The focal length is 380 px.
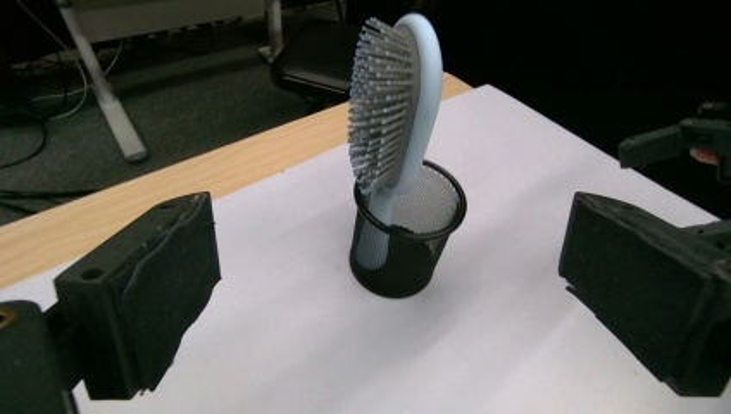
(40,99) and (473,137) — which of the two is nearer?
(473,137)

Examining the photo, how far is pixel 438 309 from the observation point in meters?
0.342

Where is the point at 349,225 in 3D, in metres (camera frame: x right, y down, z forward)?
(-0.017, 0.019, 0.396)

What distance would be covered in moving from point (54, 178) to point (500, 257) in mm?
1430

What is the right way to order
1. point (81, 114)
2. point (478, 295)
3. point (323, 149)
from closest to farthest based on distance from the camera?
point (478, 295) → point (323, 149) → point (81, 114)

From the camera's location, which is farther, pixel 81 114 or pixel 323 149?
pixel 81 114

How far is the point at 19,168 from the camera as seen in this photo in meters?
1.222

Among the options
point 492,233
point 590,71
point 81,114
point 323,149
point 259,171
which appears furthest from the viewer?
point 81,114

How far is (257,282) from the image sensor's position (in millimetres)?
340

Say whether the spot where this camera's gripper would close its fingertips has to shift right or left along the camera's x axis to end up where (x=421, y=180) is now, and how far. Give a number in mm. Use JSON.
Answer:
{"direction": "right", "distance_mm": 41}

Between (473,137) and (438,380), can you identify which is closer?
(438,380)

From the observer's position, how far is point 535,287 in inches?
14.53

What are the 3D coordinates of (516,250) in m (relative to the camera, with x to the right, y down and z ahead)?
(0.161, 0.047, 0.397)

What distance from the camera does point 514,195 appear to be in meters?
0.453

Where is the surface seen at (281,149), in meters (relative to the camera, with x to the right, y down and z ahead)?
(-0.110, -0.077, 0.495)

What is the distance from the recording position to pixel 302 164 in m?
0.449

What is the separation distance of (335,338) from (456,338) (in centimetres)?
10.5

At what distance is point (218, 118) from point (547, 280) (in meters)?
1.448

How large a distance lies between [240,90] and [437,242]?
1594mm

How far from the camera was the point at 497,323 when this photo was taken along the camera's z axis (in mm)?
339

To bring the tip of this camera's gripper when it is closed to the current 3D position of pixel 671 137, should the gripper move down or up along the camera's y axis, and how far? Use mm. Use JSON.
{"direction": "up", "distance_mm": 54}

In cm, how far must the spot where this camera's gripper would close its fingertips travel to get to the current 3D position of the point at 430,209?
24.2

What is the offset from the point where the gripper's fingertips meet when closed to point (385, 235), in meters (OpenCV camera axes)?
(0.005, 0.019, 0.169)

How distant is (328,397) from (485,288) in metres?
0.177

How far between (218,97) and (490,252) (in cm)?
152.2

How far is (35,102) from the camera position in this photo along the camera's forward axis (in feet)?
4.726

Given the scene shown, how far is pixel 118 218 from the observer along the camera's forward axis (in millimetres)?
390
